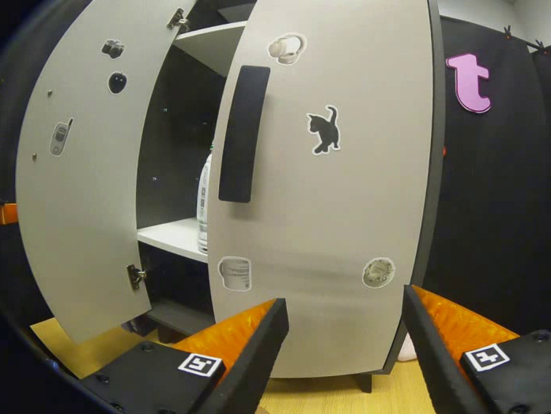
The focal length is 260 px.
### Work out how far the spot at pixel x=450, y=121 is from the camera's viewpoint. A rough figure will do. Don't use digits.
Seven hundred eleven millimetres.

### The spot at pixel x=394, y=229 is how far from the camera? A rough figure will do. Don't use digits.
Two hundred ninety-six millimetres.

### In this image, which is closer: the spot at pixel x=318, y=265 or the spot at pixel x=454, y=144?
The spot at pixel x=318, y=265.

### Looking at this photo, what's the depth of the spot at pixel x=428, y=44? A rough figure will do. Don't use digits.
Two hundred forty-eight millimetres.

### How much is the distance from the spot at pixel x=454, y=144 to the spot at pixel x=450, y=121? A rough figure will do. Don't use digits.
One hundred three millimetres.

### depth from camera for the spot at pixel x=416, y=81
A rough figure will do. Don't use digits.
Two hundred sixty-three millimetres.

### Less than 1600 millimetres between the lens and the spot at pixel x=484, y=163? Write 1 for yes and 0 for no.
1

### How much is the distance from the spot at pixel x=318, y=265 to the spot at pixel x=484, y=163? A rough figure will do. Don't use digits.
Eight hundred thirty-four millimetres.

